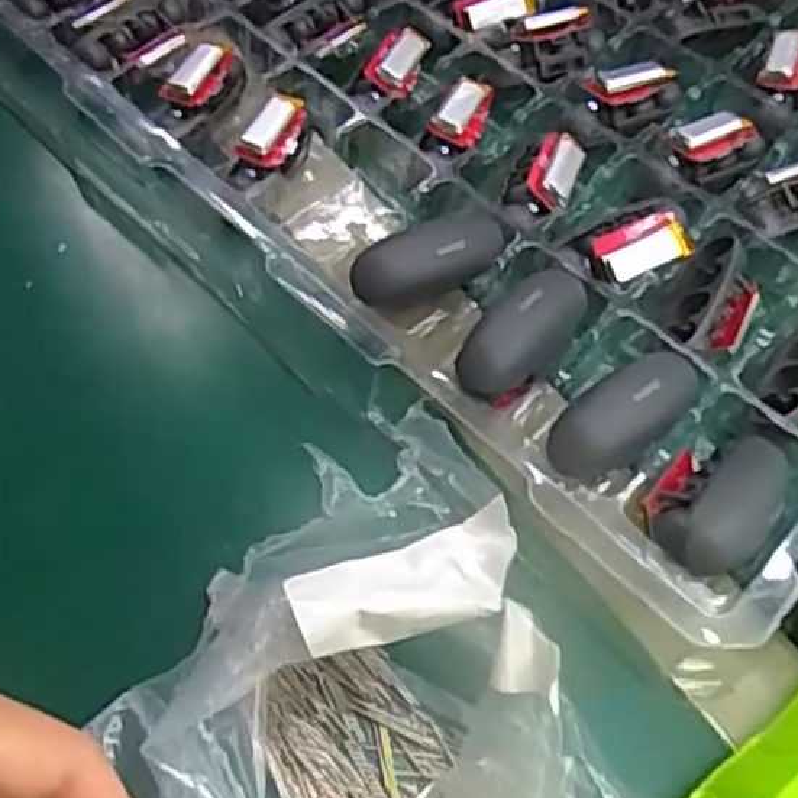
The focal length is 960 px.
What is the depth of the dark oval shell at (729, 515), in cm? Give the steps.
Edges: (674, 561), (784, 452)
True span ~ 4.9 cm
Span in pixels = sqrt((784 - 674)**2 + (561 - 452)**2) = 155 px
Depth = focal length * true span / span in pixels = 960 * 4.9 / 155 = 30.3 cm
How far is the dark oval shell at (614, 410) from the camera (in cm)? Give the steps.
Edges: (561, 475), (681, 355)
True span ~ 5.6 cm
Span in pixels = sqrt((681 - 561)**2 + (475 - 355)**2) = 170 px
Depth = focal length * true span / span in pixels = 960 * 5.6 / 170 = 31.6 cm
